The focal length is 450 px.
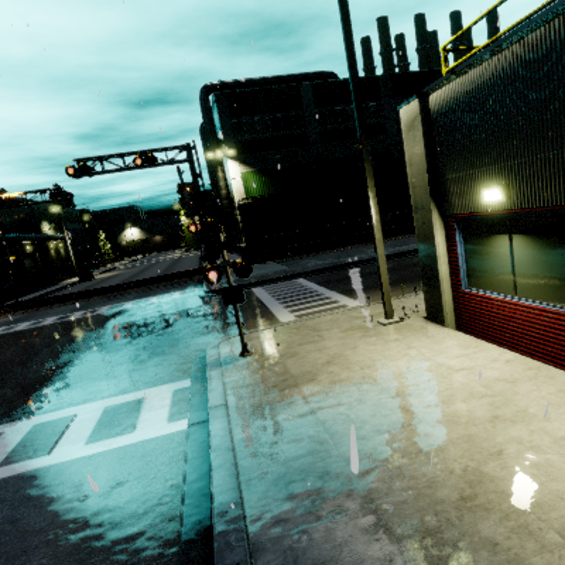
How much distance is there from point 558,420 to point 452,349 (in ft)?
10.5

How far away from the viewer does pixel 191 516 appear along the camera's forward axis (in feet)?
17.1

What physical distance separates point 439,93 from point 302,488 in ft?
24.9

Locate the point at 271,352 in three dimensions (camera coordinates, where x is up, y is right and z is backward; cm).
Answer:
(-167, -21, -1059)

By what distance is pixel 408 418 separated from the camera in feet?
19.7

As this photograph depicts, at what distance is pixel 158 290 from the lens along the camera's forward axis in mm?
32326

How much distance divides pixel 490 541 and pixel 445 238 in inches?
273

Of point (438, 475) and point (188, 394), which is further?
point (188, 394)

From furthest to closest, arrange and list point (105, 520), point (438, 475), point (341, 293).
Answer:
point (341, 293) → point (105, 520) → point (438, 475)

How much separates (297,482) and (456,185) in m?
6.44

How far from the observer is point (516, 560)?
333 cm

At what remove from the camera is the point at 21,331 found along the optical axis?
24441 mm

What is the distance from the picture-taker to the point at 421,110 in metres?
9.18

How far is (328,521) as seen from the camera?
4.29 m

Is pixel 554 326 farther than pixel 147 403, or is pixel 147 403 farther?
pixel 147 403

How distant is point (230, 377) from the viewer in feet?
30.6

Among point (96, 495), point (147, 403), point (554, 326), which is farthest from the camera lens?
point (147, 403)

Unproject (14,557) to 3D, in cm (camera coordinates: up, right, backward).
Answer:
(-317, -305, -532)

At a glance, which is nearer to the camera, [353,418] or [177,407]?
[353,418]

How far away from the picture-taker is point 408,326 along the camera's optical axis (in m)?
10.4

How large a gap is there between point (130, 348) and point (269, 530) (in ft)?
39.3

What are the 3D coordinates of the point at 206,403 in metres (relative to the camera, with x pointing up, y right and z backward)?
(-2.35, -1.42, -8.72)

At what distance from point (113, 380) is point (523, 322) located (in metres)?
9.69
